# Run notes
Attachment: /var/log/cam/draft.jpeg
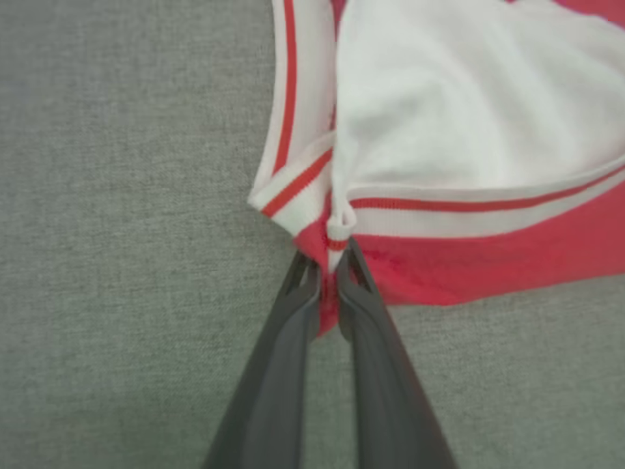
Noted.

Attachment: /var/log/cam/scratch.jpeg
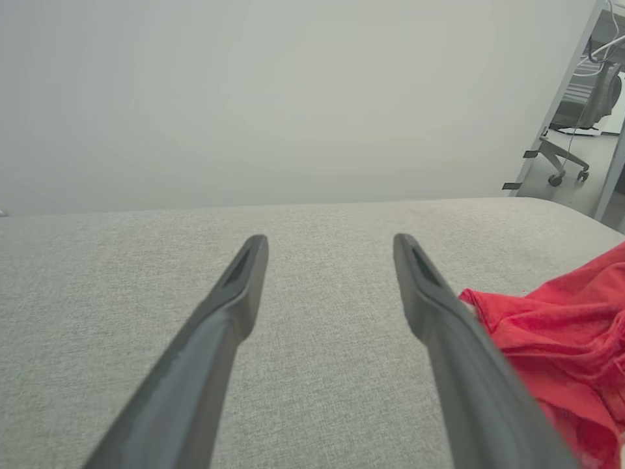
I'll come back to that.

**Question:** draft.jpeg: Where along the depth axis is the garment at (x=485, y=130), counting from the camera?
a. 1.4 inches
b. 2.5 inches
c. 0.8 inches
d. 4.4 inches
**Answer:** d. 4.4 inches

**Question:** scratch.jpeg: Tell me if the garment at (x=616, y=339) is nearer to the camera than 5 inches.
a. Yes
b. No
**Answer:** b. No

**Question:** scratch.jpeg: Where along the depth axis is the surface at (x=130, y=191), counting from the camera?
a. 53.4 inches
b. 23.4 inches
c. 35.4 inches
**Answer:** b. 23.4 inches

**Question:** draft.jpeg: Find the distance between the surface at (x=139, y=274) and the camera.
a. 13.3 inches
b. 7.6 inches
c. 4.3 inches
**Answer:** c. 4.3 inches

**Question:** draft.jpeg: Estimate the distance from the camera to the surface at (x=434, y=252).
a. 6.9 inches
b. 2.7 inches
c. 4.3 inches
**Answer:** c. 4.3 inches

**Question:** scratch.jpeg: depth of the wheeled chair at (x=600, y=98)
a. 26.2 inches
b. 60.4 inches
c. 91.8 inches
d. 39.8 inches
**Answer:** b. 60.4 inches

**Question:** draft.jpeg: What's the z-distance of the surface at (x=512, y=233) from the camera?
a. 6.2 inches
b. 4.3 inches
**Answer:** b. 4.3 inches

